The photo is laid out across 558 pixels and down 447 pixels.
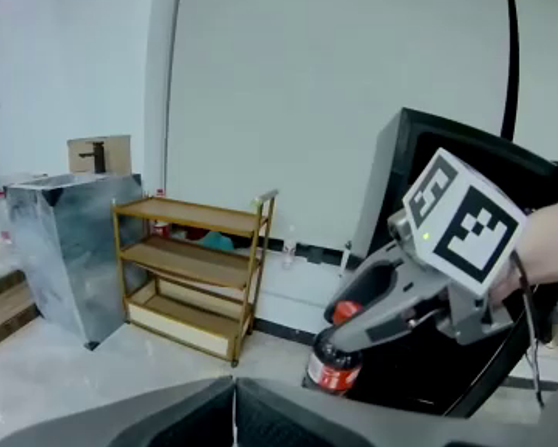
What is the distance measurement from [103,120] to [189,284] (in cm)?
112.0

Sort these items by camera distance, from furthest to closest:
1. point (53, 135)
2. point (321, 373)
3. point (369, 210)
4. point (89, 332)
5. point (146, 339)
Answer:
point (53, 135) > point (146, 339) > point (89, 332) > point (369, 210) > point (321, 373)

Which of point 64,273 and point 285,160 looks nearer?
point 64,273

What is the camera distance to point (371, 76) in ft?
3.426

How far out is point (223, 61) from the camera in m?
1.116

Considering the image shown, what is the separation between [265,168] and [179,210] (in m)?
0.493

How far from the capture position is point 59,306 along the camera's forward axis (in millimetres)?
813

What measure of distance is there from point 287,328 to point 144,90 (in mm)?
1480

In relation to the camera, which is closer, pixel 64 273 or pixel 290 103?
pixel 64 273

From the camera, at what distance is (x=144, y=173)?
114.0cm

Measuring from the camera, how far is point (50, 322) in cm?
91.2

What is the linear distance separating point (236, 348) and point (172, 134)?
121.1 centimetres

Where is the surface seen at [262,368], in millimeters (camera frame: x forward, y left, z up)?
(1023, 60, -710)

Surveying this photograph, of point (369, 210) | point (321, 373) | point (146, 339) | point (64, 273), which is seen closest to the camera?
point (321, 373)

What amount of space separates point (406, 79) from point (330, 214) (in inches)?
29.74

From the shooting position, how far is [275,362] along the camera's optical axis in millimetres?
1078

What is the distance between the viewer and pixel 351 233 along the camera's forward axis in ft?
4.084

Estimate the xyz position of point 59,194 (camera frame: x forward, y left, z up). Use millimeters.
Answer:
(659, 807, 143)

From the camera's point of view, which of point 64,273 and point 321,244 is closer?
point 64,273

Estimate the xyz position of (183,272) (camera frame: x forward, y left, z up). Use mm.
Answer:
(925, 402, -203)

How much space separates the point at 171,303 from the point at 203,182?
0.768 m

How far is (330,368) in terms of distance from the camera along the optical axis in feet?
0.669

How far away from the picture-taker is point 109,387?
0.698 metres
